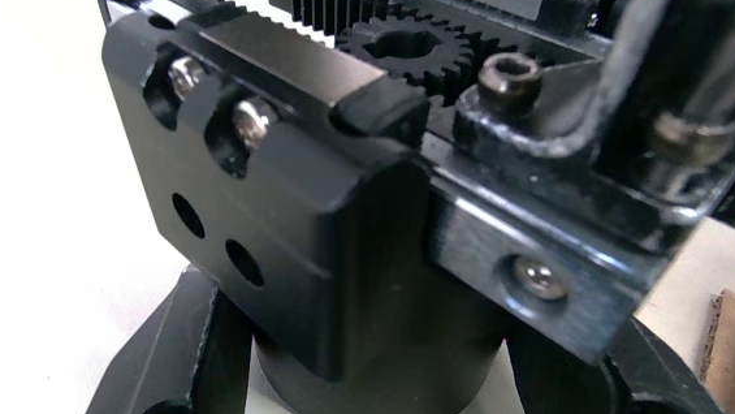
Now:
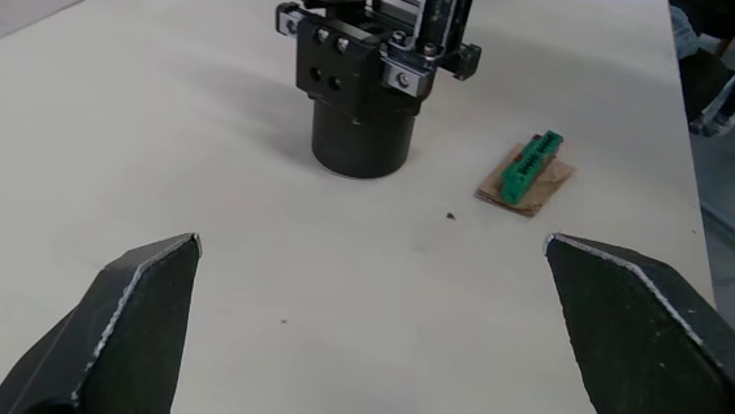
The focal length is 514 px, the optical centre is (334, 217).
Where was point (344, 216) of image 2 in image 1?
out of view
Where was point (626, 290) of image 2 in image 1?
on the gripper
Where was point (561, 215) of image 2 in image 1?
out of view
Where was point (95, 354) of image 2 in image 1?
on the gripper
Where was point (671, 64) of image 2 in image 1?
out of view
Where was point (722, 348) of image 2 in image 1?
on the gripper
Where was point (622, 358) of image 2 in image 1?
on the gripper
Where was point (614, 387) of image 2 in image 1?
on the gripper
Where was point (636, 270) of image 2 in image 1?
on the gripper
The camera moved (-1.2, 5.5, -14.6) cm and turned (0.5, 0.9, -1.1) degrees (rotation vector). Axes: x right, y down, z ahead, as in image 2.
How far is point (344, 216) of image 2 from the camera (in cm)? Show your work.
Match in image 1: out of view, so can't triangulate
Estimated depth ~ 21.8 cm
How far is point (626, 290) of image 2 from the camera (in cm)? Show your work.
Match in image 1: it moves with the camera, so can't triangulate
Estimated depth ~ 7.6 cm
